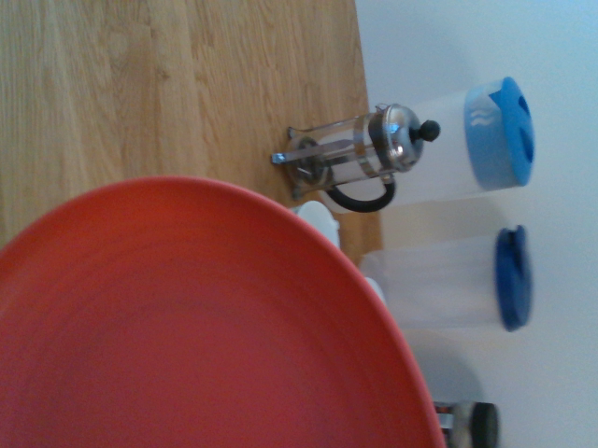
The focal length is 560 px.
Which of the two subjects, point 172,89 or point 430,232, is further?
point 430,232

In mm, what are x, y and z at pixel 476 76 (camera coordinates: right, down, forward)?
(265, -215, 855)

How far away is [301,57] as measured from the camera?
0.770 metres

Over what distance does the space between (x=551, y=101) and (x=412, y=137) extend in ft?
0.950

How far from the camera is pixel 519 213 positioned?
2.726ft

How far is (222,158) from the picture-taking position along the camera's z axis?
0.592m

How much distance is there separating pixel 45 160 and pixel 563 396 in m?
0.741

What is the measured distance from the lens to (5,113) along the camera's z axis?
0.398 meters

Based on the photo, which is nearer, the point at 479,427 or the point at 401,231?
the point at 479,427

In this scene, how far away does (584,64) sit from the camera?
0.776 metres

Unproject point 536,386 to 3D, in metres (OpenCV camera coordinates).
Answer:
(0.341, 0.243, 0.826)

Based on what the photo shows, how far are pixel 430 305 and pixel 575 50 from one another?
0.401 m

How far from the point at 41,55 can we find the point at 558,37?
67.3 cm

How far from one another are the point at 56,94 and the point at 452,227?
62.5cm

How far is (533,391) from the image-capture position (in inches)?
32.62

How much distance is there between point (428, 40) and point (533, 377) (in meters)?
0.531

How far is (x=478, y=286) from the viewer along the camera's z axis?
28.74 inches

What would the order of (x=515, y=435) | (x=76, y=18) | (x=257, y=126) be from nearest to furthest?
(x=76, y=18) < (x=257, y=126) < (x=515, y=435)

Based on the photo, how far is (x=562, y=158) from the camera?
79.7 cm

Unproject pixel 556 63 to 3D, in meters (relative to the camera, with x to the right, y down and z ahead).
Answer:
(0.356, -0.217, 0.795)

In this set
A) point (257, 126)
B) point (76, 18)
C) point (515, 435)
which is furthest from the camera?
point (515, 435)

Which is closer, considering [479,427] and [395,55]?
[479,427]

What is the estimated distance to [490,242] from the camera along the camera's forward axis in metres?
0.757
